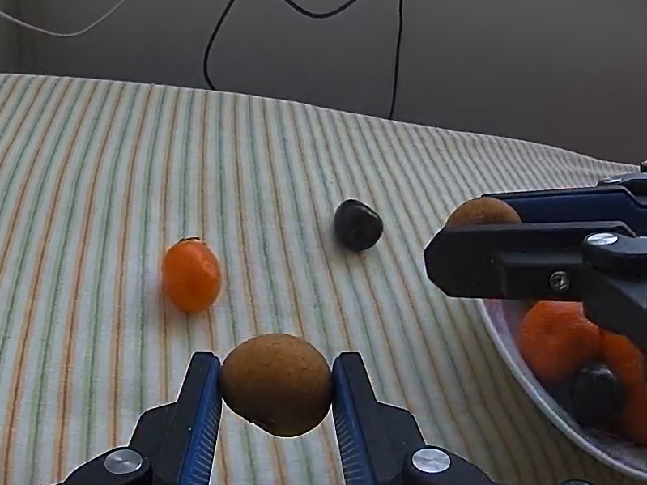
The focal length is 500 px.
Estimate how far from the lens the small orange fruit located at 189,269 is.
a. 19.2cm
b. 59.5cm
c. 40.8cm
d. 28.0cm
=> a. 19.2cm
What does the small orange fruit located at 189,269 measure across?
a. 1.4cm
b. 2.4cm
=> b. 2.4cm
